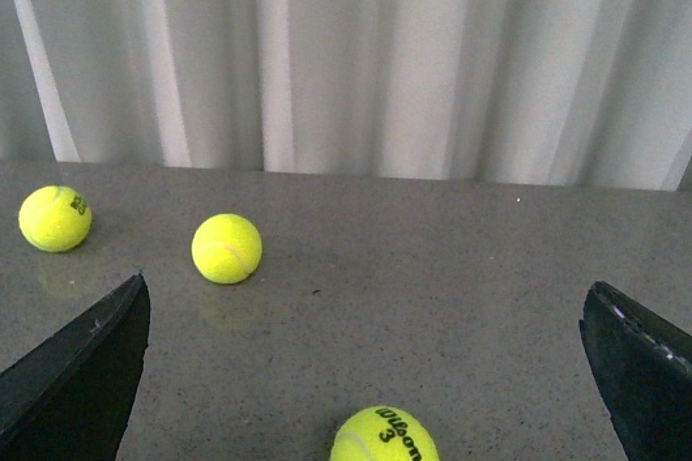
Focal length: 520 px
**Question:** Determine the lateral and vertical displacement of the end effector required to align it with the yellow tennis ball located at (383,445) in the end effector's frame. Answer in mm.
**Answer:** right: 31 millimeters, down: 212 millimeters

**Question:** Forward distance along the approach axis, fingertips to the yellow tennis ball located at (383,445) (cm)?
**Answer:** about 10.4 centimeters

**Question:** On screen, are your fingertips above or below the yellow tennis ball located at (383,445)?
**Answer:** above

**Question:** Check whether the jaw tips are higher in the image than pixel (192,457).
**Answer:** yes

